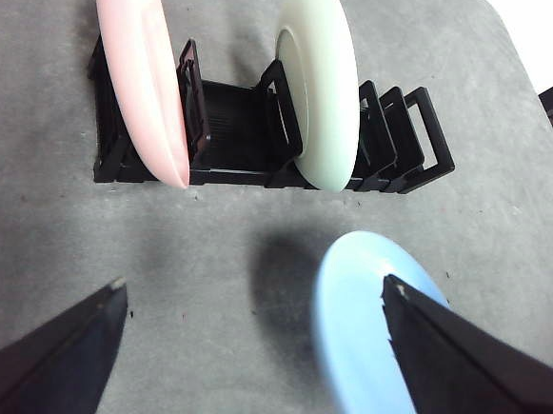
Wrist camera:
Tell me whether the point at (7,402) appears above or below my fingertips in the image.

The point at (7,402) appears below the fingertips in the image.

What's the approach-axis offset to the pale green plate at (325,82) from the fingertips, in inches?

9.1 inches more.

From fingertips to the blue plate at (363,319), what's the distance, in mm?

Approximately 274 millimeters.

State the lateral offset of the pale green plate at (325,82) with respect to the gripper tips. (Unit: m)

About 0.052 meters to the right, I think.

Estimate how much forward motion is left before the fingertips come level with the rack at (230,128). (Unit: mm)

Roughly 351 millimeters ahead of the tips.

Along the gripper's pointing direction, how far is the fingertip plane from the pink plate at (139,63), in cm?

Around 15.2 centimeters to go.

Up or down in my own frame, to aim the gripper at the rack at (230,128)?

Shift down.

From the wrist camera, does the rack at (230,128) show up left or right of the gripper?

For the rack at (230,128), it's left.

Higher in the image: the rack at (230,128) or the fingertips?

The rack at (230,128) is higher in the image.

